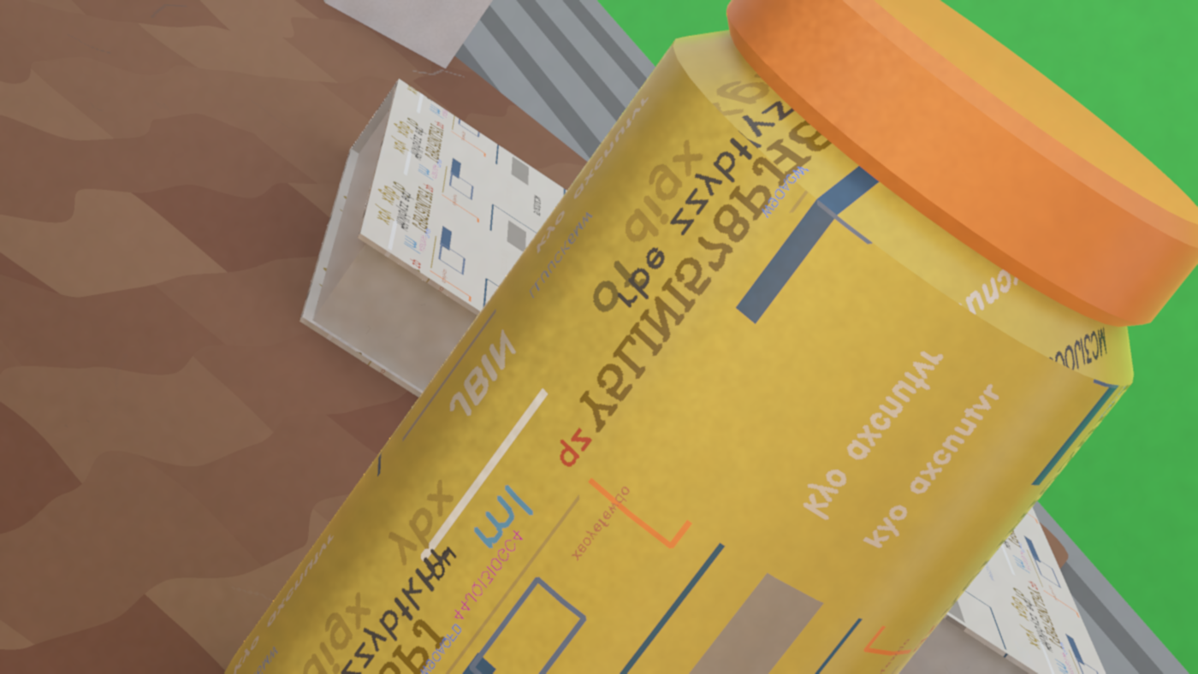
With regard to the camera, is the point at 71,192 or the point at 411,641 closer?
the point at 411,641

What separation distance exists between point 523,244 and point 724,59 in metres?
0.240

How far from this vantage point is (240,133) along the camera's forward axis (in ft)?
1.844

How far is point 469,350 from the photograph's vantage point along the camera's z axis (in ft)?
1.047

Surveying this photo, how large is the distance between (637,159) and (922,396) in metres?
0.043

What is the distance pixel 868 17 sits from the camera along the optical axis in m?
0.290

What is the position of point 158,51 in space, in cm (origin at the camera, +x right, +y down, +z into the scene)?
(-9.5, -6.2, 57.5)

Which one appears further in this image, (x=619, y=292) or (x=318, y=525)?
(x=318, y=525)

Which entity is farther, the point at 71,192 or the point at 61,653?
the point at 71,192

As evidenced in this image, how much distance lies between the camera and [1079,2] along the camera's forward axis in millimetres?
3577

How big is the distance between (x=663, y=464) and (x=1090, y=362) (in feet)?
0.164

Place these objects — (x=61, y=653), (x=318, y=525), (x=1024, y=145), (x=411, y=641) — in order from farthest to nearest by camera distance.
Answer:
(x=318, y=525) → (x=61, y=653) → (x=411, y=641) → (x=1024, y=145)

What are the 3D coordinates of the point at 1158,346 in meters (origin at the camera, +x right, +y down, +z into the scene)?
(0.728, 0.013, 3.451)

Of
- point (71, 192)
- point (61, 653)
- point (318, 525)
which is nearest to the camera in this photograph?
point (61, 653)

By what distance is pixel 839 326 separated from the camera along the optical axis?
11.37 inches

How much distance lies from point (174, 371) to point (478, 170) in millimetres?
154

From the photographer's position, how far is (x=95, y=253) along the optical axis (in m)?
0.452

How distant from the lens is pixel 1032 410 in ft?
0.976

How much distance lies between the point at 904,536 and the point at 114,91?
0.277 metres

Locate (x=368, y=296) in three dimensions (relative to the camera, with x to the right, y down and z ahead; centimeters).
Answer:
(-4.2, -0.7, 48.6)

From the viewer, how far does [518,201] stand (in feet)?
1.870

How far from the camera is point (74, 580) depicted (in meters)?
0.349

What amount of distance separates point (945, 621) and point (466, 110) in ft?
0.814
